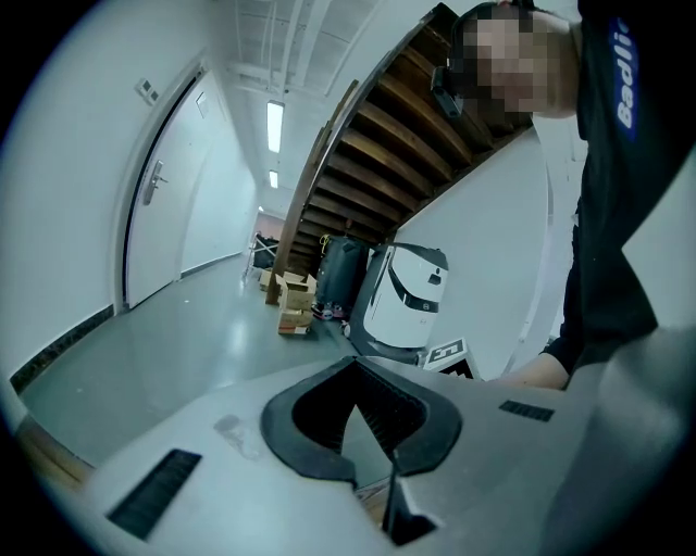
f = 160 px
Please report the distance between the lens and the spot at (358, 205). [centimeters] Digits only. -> 206.0
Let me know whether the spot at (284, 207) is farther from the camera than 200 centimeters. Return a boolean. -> true
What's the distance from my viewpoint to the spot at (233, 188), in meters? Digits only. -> 2.521
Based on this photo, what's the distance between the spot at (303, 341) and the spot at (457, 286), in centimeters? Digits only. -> 155.4
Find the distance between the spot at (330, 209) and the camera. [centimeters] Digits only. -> 199.1
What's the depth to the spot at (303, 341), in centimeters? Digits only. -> 140.6
